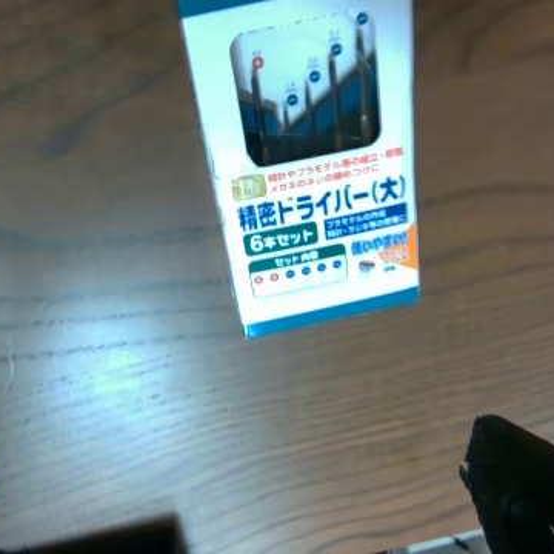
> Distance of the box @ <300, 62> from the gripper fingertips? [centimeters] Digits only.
14.4
